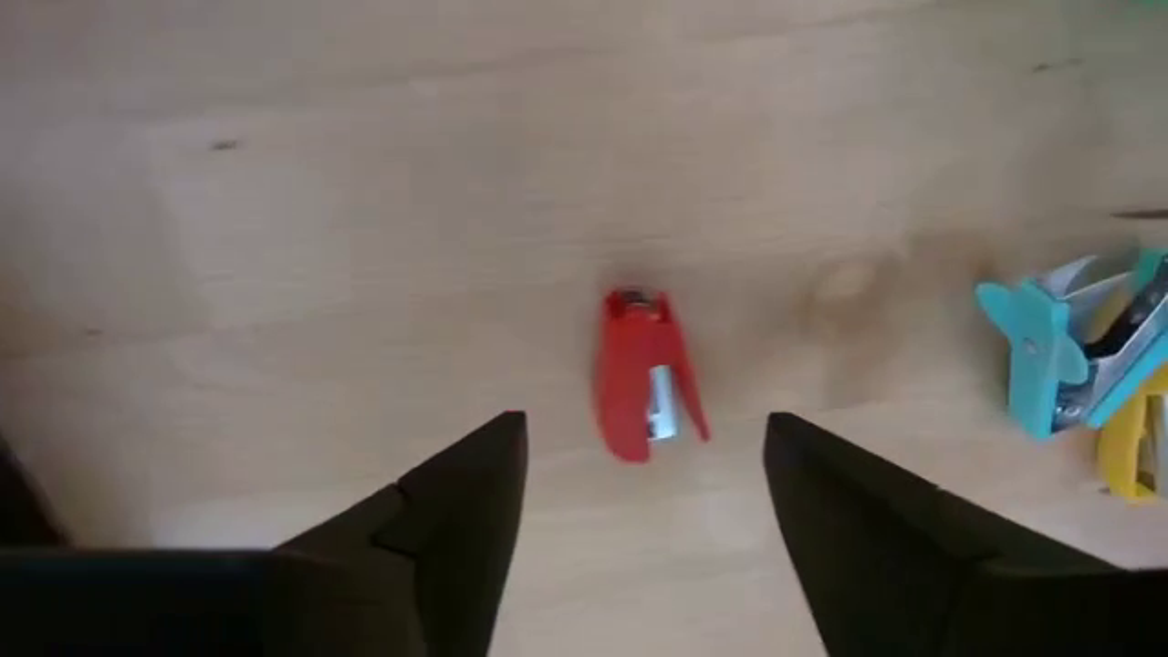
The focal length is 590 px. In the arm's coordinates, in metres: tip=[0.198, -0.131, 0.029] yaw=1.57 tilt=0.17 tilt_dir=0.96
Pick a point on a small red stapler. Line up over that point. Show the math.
Small red stapler: pixel (643, 364)
Going straight down, the gripper lands at: (612, 352)
Gap right in the image ≈ 0.007 m
Gap up in the image ≈ -0.003 m
Image right, in the arm's axes = (cos(yaw), sin(yaw)) = (cos(1.57), sin(1.57)) = (0.001, 1.000)
Image up, in the arm's axes = (-sin(yaw), cos(yaw)) = (-1.000, 0.001)
Move = gap right · image right + gap up · image up = 0.007 · (0.001, 1.000) + (-0.003) · (-1.000, 0.001) = (0.003, 0.007) m
Goal = tip + move = (0.198, -0.131) + (0.003, 0.007) = (0.201, -0.124) m
Distance to move = √(0.003² + 0.007²) = 0.008 m
Lined up already (within 0.02 m)? 0.008 < 0.02, so yes
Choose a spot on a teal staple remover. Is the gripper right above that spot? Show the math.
Teal staple remover: pixel (1084, 354)
Going straight down, the gripper lands at: (612, 352)
Gap right in the image ≈ 0.114 m
Gap up in the image ≈ -0.002 m
Image right, in the arm's axes = (cos(yaw), sin(yaw)) = (cos(1.57), sin(1.57)) = (0.001, 1.000)
Image up, in the arm's axes = (-sin(yaw), cos(yaw)) = (-1.000, 0.001)
Move = gap right · image right + gap up · image up = 0.114 · (0.001, 1.000) + (-0.002) · (-1.000, 0.001) = (0.002, 0.114) m
Goal = tip + move = (0.198, -0.131) + (0.002, 0.114) = (0.200, -0.017) m
Distance to move = √(0.002² + 0.114²) = 0.114 m
Lined up (within 0.02 m)? 0.114 ≥ 0.02, so no
